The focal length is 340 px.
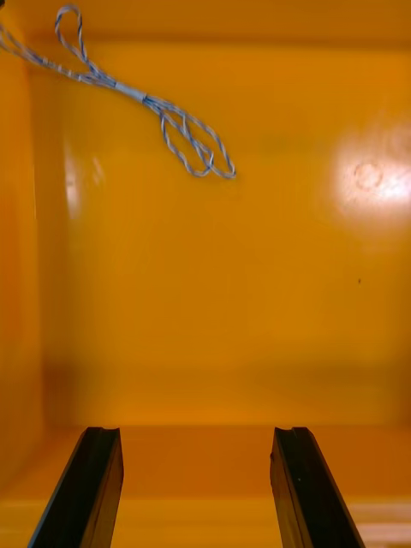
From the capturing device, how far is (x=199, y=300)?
239mm

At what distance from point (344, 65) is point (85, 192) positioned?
0.19 meters

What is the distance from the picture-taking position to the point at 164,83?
220 millimetres

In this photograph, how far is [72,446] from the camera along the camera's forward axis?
0.755 ft

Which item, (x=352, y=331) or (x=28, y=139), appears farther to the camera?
(x=352, y=331)

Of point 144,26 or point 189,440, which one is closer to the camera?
point 144,26

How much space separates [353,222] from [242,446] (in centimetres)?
17.3

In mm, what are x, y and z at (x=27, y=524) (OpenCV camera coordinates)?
(-95, 139, 186)

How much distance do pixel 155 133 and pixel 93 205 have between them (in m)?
0.06

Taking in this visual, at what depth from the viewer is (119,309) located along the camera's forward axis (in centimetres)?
23.8

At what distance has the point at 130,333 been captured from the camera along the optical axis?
24.1 cm

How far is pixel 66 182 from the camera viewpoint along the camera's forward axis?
0.23 m

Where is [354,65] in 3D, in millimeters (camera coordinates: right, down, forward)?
(103, -138, 222)

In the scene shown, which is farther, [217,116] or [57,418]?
[57,418]

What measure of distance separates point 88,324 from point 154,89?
165 millimetres

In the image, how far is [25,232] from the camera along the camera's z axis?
22.1cm

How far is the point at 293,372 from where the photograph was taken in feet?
0.81

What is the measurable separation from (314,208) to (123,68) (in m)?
0.16

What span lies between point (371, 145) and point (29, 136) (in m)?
0.23

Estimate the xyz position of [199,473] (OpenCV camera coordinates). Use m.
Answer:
(0.001, 0.124, 0.207)

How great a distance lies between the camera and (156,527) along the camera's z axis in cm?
18.8
